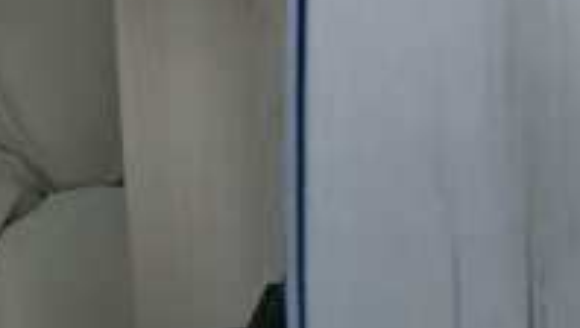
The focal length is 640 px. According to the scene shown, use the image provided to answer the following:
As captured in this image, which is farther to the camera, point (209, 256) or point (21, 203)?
point (21, 203)

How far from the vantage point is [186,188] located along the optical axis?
0.993ft

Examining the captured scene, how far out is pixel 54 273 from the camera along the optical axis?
38.2cm

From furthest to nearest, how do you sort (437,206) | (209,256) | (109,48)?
(109,48) → (209,256) → (437,206)

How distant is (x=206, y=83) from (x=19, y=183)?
16.9 cm

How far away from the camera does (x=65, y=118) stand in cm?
41.2

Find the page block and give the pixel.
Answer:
(543, 212)

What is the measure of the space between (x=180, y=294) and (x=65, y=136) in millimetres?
164

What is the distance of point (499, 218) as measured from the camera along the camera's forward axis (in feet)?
0.199

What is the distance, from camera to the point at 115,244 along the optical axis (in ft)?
1.285

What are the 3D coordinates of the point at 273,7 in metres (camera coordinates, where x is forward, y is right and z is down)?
(0.309, -0.006, -0.072)

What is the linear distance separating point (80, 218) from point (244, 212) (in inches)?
6.04

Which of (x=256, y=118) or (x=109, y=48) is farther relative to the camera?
(x=109, y=48)

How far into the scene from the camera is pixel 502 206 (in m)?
0.061

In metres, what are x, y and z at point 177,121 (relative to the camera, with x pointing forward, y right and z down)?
(0.309, -0.049, -0.019)

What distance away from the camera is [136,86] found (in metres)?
0.315

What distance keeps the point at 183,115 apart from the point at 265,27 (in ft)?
0.182

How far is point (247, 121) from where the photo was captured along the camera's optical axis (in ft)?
0.991
